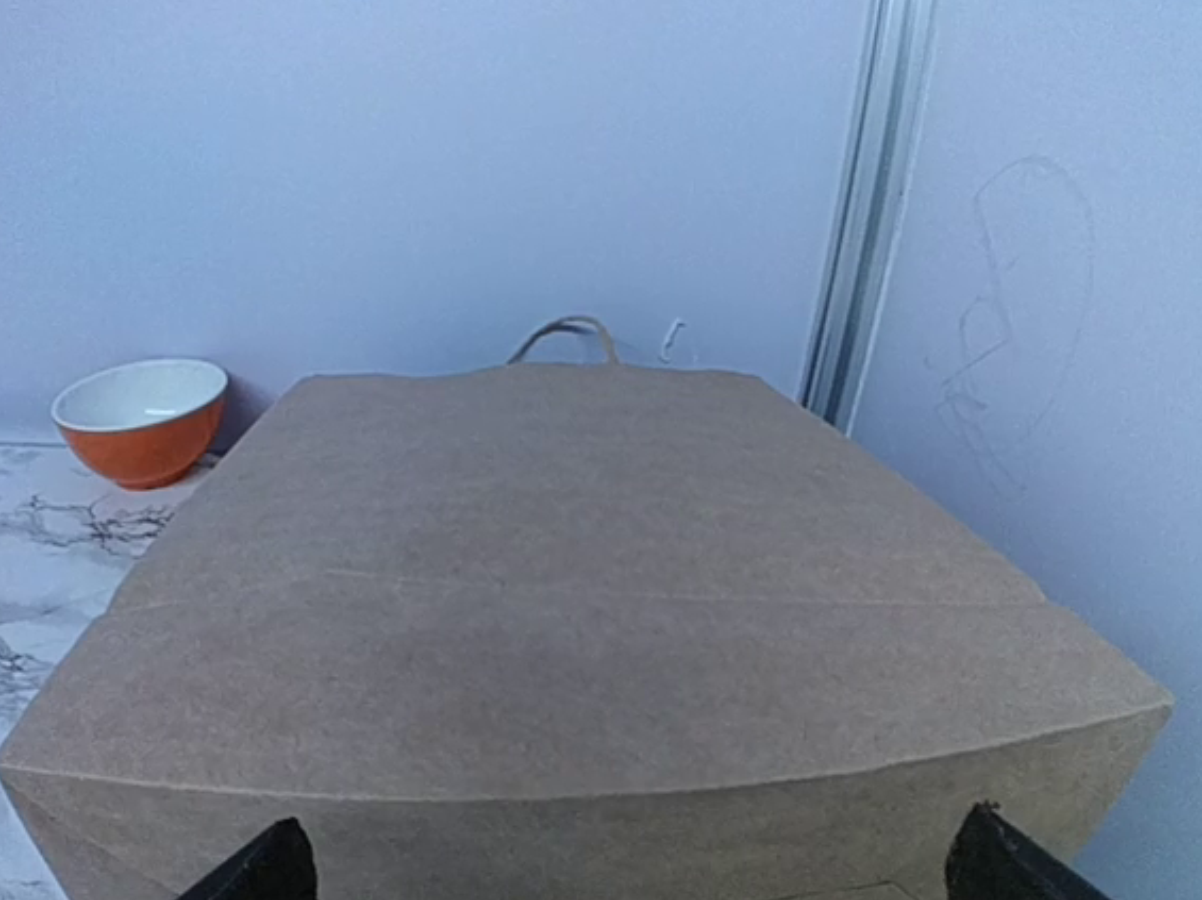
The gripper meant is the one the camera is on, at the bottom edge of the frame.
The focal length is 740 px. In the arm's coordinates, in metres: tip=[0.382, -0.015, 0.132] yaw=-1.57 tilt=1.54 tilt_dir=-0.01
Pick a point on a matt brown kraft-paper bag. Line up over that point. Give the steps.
Matt brown kraft-paper bag: at (603, 611)
Where the gripper would land: (628, 896)
Offset right in the image ≈ -0.005 m
Offset up in the image ≈ 0.067 m
Image right, in the arm's axes = (cos(yaw), sin(yaw)) = (cos(-1.57), sin(-1.57)) = (0.001, -1.000)
Image up, in the arm's axes = (-sin(yaw), cos(yaw)) = (1.000, 0.001)
Move = offset right × image right + offset up × image up = -0.005 × (0.001, -1.000) + 0.067 × (1.000, 0.001) = (0.067, 0.005) m
Goal = tip + move = (0.382, -0.015) + (0.067, 0.005) = (0.449, -0.010) m
Distance to move = √(0.067² + 0.005²) = 0.067 m
Already lined up (within 0.02 m)? 0.067 ≥ 0.02, so no
